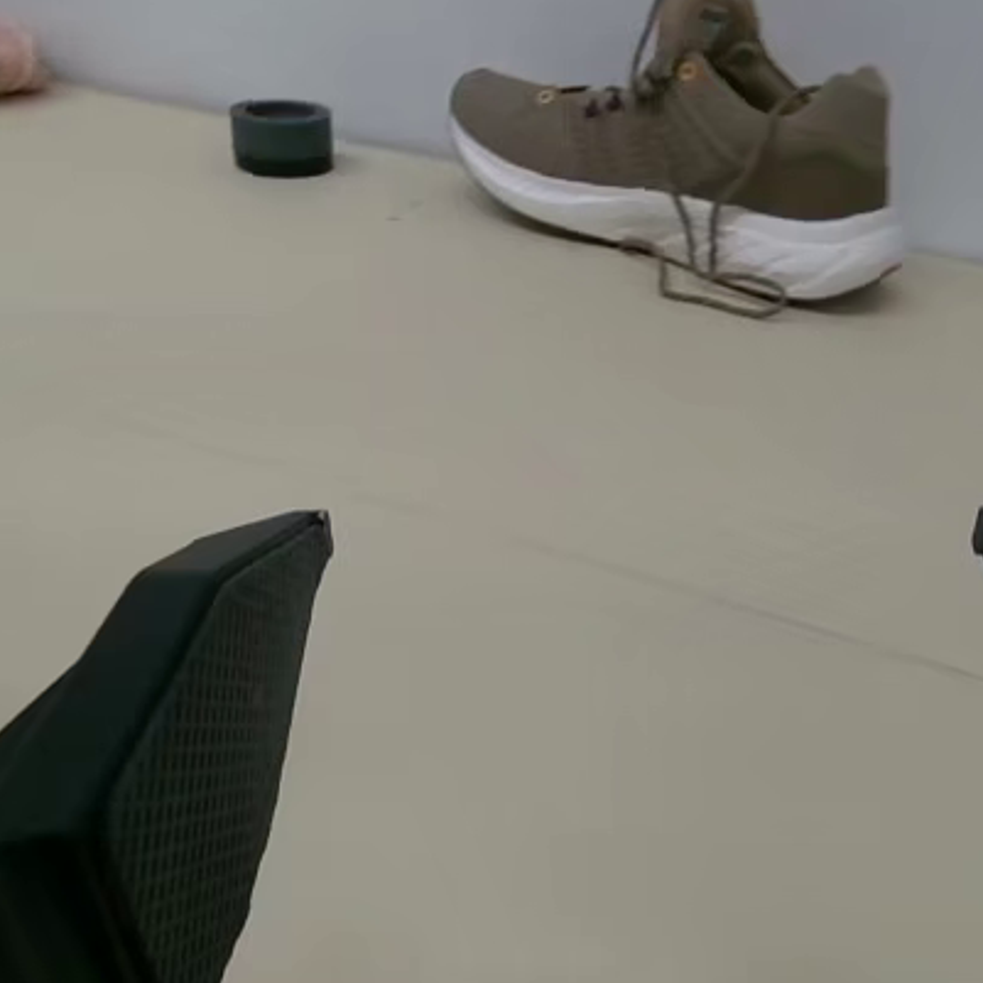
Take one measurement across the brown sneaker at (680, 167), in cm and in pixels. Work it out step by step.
True size ≈ 12.8 cm
Edge pixels: (637, 246), (758, 27)
Size in pixels = √((758 − 637)² + (246 − 27)²) = 250 px
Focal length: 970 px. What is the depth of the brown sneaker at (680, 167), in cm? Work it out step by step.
Depth = focal length × true size / size in pixels = 970 × 12.8 / 250 = 49.7 cm
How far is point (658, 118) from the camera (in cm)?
49.1
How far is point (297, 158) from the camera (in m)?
0.59
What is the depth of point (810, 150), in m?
0.47
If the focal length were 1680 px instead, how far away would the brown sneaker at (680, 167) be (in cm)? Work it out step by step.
Depth = focal length × true size / size in pixels = 1680 × 12.8 / 250 = 86.0 cm
